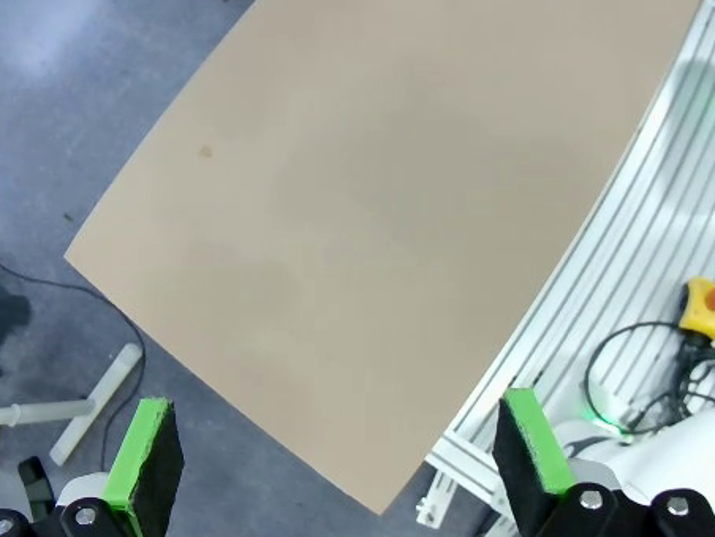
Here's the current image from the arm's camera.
Which sits closer to the camera, point column 7, row 249 or the tan table at pixel column 419, row 146, in this frame?
Answer:
the tan table at pixel column 419, row 146
So how far away from us is the yellow stop-button box at pixel column 704, row 306 in this picture (centimeters)?
Answer:
76.1 centimeters
Point column 401, row 163 or point column 32, row 490, which one's closer?
Answer:
point column 401, row 163
Now determine: point column 674, row 151 or point column 563, row 143, which is farther from the camera?
Answer:
point column 674, row 151
